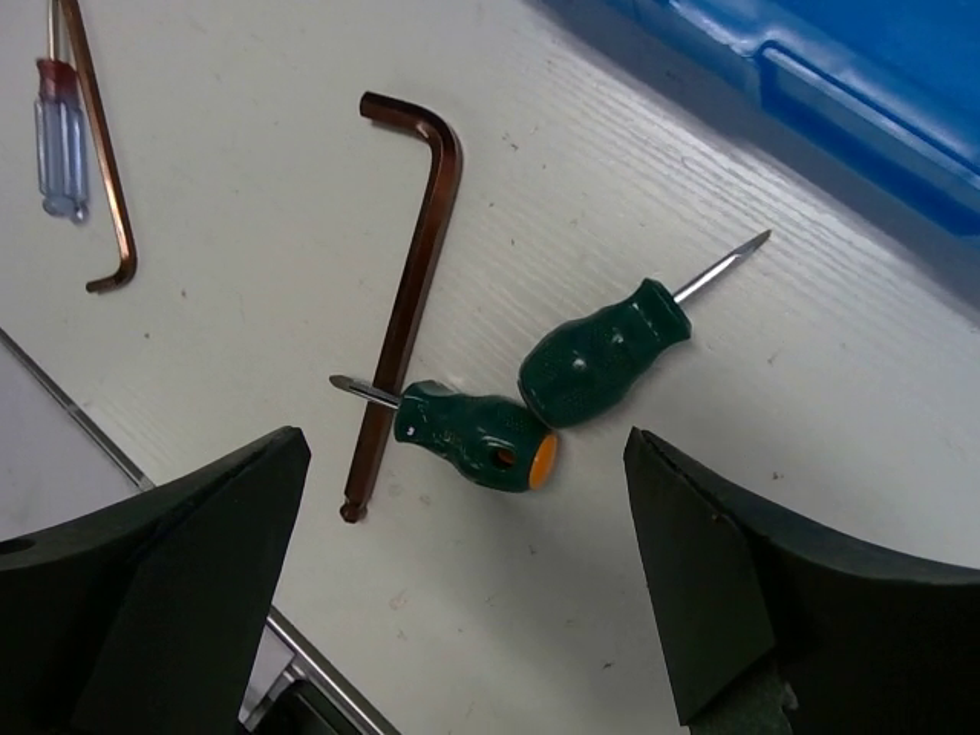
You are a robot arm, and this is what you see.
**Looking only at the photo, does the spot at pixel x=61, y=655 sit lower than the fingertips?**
Yes.

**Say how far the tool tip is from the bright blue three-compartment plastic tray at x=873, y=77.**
0.130 m.

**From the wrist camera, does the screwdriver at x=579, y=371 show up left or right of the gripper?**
Right.

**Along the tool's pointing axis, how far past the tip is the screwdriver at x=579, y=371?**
0.046 m.

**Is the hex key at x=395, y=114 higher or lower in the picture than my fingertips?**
Higher.

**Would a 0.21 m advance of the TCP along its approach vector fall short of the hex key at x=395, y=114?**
No.

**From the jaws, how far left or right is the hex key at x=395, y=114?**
Left by 0.031 m.

